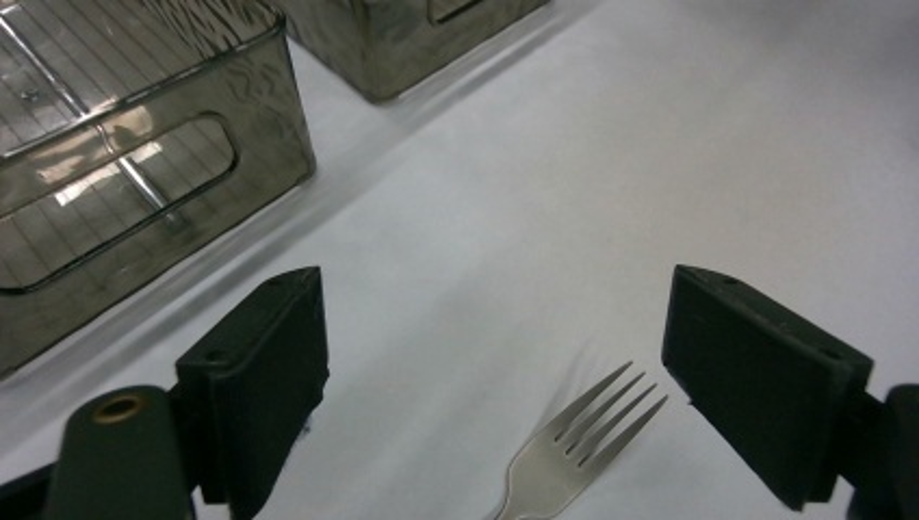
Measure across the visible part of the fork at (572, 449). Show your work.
Physical span ≈ 2.3 cm
Opposite edges: (548, 425), (597, 474)
Apparent span = sqrt((597 - 548)^2 + (474 - 425)^2) = 69 px
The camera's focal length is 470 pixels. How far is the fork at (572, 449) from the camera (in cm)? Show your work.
Distance from the camera = focal length * physical span / apparent span = 470 * 2.3 / 69 = 15.7 cm
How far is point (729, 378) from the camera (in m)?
0.081
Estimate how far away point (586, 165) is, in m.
0.233
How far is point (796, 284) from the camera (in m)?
0.210
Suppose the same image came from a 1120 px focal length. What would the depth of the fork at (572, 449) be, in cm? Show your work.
Distance from the camera = focal length * physical span / apparent span = 1120 * 2.3 / 69 = 37.3 cm
